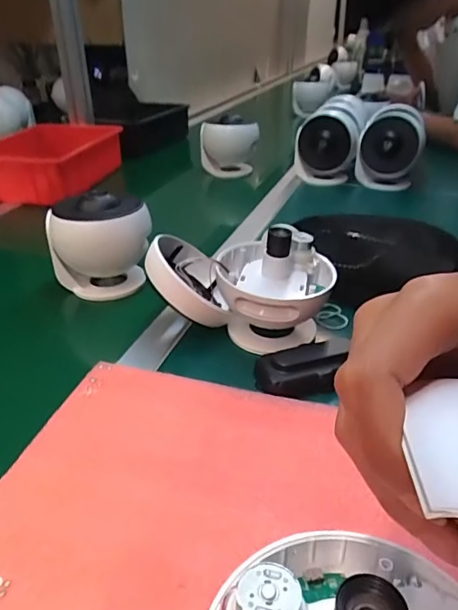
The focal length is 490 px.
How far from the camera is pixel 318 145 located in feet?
3.11

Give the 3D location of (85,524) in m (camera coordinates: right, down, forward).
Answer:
(-0.092, 0.141, 0.313)

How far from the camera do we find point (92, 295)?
0.60 meters

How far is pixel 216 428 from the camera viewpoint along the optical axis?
0.39 metres

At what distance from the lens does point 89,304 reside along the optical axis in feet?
1.97

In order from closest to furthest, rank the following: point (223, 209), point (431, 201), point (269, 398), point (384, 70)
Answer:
point (269, 398), point (431, 201), point (223, 209), point (384, 70)

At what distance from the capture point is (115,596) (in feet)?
0.90

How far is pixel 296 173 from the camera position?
3.281 feet

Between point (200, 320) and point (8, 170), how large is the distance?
588 millimetres

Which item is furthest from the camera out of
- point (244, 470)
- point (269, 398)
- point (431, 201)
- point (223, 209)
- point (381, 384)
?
point (223, 209)

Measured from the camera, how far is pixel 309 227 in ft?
1.95

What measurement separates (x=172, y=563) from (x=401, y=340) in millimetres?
226

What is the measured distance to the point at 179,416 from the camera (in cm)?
39.9

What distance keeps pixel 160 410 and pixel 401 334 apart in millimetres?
296

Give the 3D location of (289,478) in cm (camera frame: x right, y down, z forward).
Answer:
(4.2, 12.1, 33.9)

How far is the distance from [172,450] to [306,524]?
0.367 ft

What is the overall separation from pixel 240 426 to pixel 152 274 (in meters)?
0.18

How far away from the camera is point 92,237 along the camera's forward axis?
0.55 metres

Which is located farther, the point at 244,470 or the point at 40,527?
the point at 244,470

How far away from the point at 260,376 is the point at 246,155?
74.1 centimetres

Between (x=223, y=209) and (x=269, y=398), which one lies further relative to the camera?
(x=223, y=209)

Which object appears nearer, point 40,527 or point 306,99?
point 40,527

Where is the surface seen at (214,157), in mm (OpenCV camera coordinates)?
(-33, -336, 1109)
